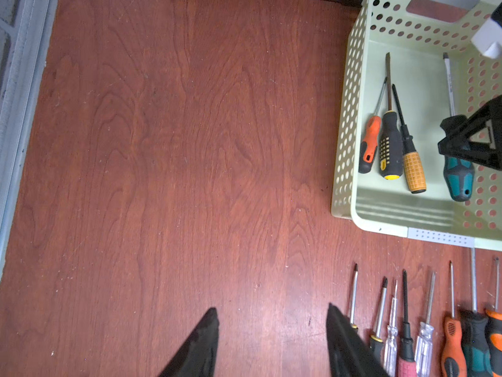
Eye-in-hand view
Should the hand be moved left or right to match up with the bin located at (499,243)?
right
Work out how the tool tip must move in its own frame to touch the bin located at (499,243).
9.9 inches right, then 2.7 inches down, then 4.9 inches forward
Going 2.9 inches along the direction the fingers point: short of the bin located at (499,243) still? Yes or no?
yes
